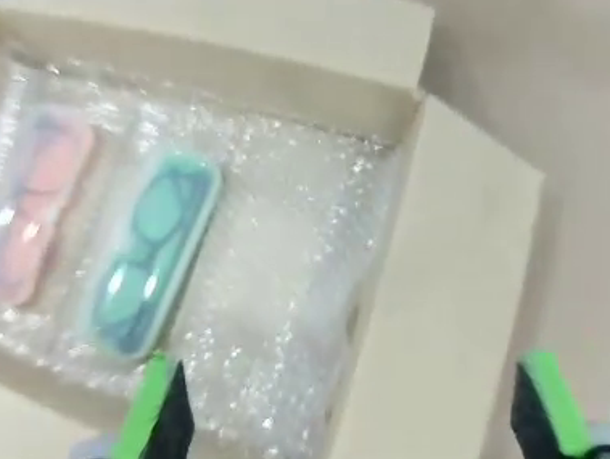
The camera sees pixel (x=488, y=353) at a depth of 14.4 inches.
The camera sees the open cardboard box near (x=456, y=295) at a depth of 14.1 inches.
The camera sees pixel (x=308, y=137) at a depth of 17.8 inches.
